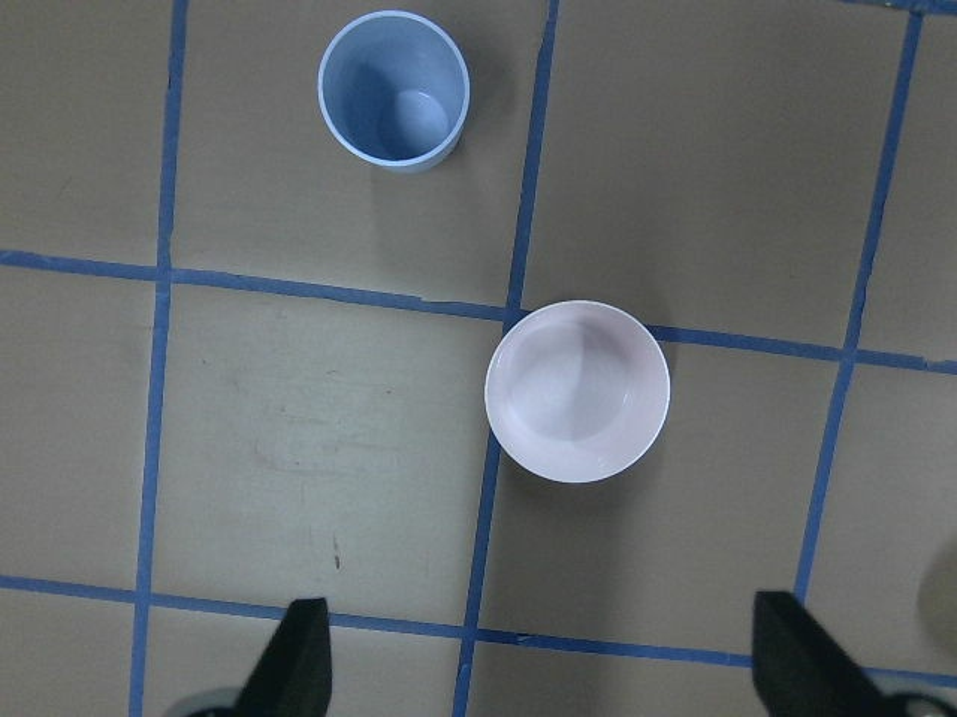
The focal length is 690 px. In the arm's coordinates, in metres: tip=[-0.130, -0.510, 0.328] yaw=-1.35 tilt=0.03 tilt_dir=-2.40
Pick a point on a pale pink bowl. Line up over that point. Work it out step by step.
Pale pink bowl: pixel (576, 393)
Where the gripper would land: (495, 387)
Error right in the image ≈ 0.058 m
Error up in the image ≈ -0.008 m
Image right, in the arm's axes = (cos(yaw), sin(yaw)) = (cos(-1.35), sin(-1.35)) = (0.219, -0.976)
Image up, in the arm's axes = (-sin(yaw), cos(yaw)) = (0.976, 0.219)
Move = error right · image right + error up · image up = 0.058 · (0.219, -0.976) + (-0.008) · (0.976, 0.219) = (0.005, -0.058) m
Target = tip + move = (-0.130, -0.510) + (0.005, -0.058) = (-0.125, -0.568) m
Length of the move = √(0.005² + (-0.058)²) = 0.058 m
Lined up to begin with (within 0.02 m)? 0.058 ≥ 0.02, so no
